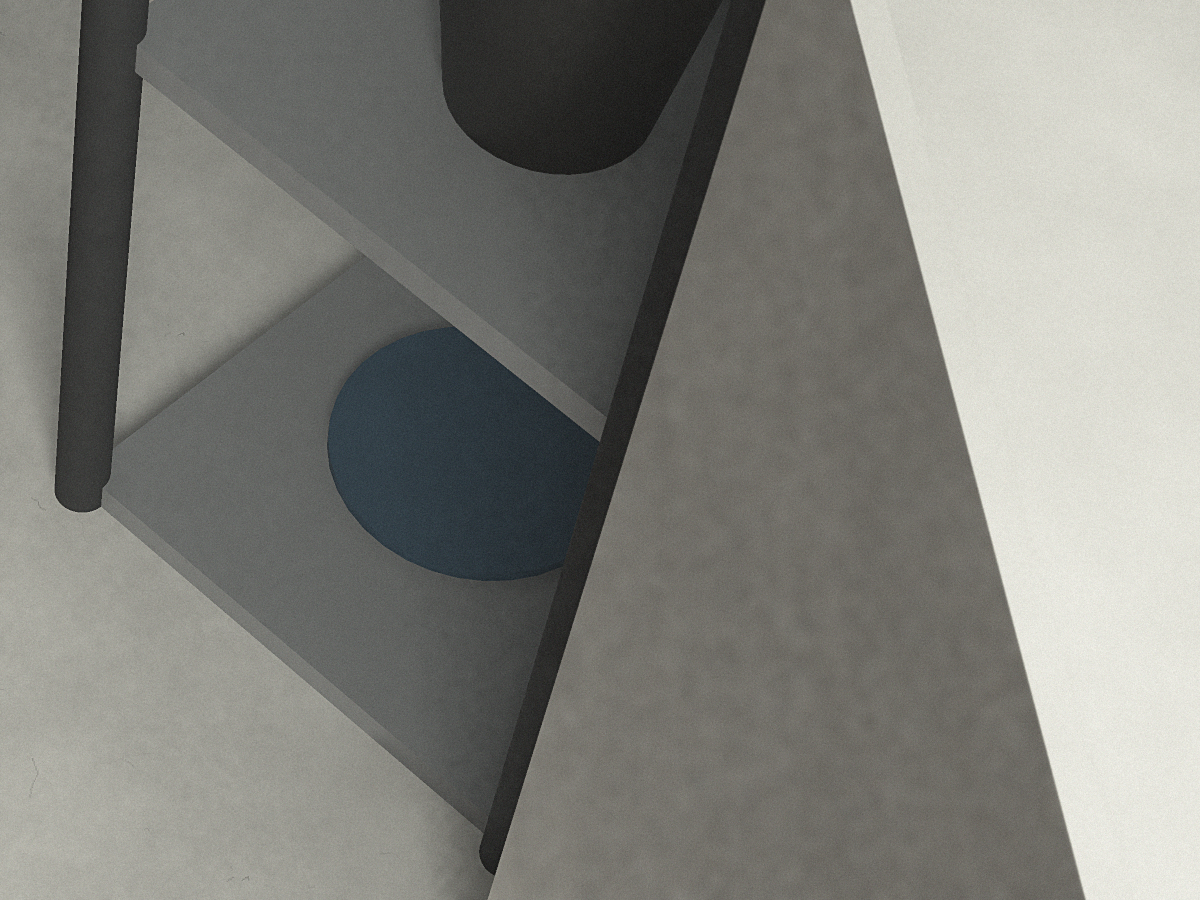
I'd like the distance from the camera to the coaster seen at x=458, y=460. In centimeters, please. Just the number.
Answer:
102.4
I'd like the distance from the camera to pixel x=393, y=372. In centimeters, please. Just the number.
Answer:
104.1
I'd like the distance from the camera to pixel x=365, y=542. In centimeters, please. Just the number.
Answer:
100.3
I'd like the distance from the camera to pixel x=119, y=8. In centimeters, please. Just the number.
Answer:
81.6
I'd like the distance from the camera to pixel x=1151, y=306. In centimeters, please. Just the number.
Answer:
48.2
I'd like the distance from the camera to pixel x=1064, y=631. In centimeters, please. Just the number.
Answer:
44.3
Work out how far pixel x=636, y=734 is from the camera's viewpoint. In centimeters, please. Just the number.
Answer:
66.7
